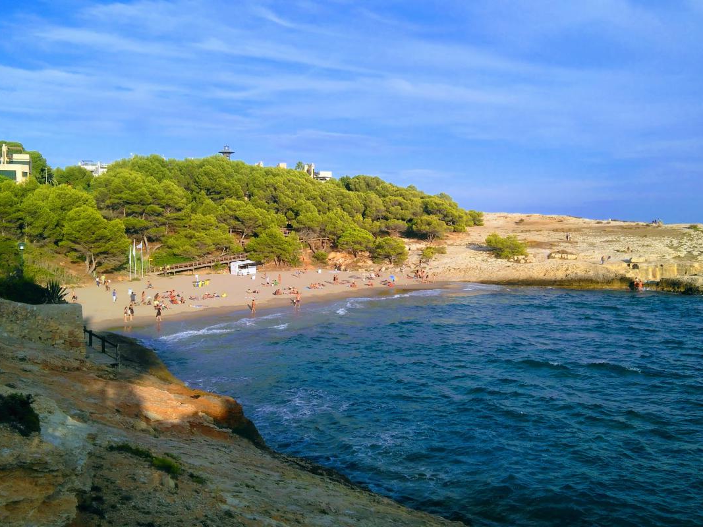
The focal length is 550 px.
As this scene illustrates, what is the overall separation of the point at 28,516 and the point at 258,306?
28.7 metres

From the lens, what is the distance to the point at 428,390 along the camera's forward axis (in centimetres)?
1879

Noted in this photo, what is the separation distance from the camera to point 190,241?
45585 millimetres

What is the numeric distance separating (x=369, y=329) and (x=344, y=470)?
16903 millimetres

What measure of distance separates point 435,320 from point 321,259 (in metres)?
23.2

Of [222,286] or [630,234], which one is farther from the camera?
[630,234]

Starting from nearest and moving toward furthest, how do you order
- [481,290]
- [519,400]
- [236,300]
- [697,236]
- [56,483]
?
[56,483] → [519,400] → [236,300] → [481,290] → [697,236]

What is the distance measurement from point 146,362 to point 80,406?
8.50 metres

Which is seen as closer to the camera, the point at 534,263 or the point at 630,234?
the point at 534,263

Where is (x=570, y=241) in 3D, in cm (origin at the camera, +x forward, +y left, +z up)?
(6030, -2371, 240)

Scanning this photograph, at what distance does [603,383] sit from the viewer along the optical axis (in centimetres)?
2005

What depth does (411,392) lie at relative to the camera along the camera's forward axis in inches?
732

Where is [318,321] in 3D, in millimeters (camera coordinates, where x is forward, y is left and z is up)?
(30537, 1849, -3248)

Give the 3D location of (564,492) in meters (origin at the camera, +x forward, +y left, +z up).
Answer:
(11.81, -4.53, -4.87)

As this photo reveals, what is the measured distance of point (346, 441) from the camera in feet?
46.3

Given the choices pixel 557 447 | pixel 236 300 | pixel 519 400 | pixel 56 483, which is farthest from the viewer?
pixel 236 300

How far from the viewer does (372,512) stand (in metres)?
9.23

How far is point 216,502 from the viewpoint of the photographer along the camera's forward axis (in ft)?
24.5

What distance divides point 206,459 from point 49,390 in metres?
3.59

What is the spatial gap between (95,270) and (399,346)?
80.3 ft

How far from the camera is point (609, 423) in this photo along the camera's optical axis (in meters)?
16.0

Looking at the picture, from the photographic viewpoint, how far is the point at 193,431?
11716mm

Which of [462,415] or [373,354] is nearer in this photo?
[462,415]
